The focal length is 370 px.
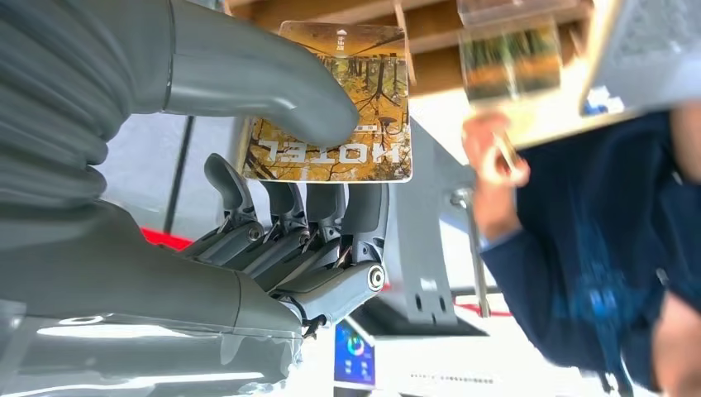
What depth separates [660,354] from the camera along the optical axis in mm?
610

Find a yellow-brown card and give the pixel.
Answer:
[375, 91]
